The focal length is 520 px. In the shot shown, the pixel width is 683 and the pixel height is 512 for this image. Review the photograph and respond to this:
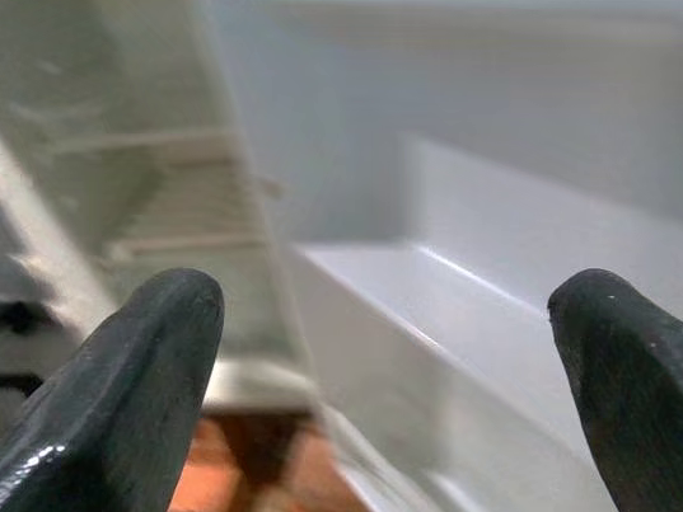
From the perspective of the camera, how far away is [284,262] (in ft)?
1.313

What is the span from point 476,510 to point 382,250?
222 mm

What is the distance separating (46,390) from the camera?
6.2 centimetres

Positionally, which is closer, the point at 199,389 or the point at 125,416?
the point at 125,416

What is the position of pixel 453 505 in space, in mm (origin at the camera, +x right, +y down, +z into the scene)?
(95, 212, 427)

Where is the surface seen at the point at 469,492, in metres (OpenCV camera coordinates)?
(0.100, 0.185, 0.392)

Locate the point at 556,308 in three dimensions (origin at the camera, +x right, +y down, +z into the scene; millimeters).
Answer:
(42, 10, 99)

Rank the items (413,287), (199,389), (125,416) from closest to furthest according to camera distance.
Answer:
(125,416) < (199,389) < (413,287)

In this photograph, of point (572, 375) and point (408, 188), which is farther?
point (408, 188)

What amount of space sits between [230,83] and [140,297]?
0.271 metres

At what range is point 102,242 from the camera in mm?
723

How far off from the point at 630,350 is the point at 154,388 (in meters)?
0.068

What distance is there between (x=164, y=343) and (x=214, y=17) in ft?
0.904

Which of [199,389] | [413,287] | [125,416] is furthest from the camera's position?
[413,287]

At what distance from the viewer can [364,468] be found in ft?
1.709

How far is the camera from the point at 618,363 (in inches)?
3.04

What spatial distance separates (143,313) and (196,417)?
0.078 ft

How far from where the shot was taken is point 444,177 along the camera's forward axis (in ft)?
1.012

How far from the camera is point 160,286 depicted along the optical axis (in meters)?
0.086

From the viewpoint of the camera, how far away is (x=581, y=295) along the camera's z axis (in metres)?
0.090

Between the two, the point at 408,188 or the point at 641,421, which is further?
the point at 408,188

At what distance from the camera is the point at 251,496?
87.4cm
